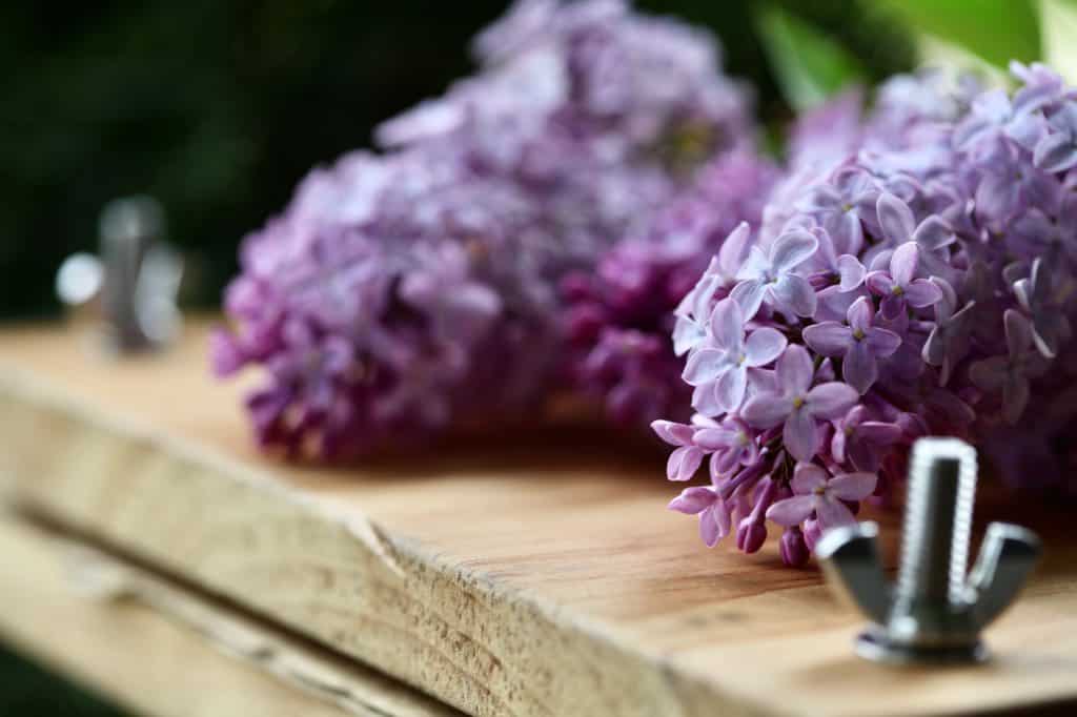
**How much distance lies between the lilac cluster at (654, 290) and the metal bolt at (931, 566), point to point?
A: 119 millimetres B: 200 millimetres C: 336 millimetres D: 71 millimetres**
A

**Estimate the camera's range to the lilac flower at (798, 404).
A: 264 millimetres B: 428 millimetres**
A

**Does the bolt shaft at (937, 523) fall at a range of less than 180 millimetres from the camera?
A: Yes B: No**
B

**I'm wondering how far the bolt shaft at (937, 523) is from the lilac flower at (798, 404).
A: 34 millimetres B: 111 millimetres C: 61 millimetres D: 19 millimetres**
A

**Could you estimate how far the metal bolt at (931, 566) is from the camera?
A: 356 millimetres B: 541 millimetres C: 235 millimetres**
C

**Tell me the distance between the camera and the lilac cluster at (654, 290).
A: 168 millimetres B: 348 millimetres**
B

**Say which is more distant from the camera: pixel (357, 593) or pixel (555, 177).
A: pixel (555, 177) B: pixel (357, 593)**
A

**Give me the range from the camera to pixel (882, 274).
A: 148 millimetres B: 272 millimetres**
B

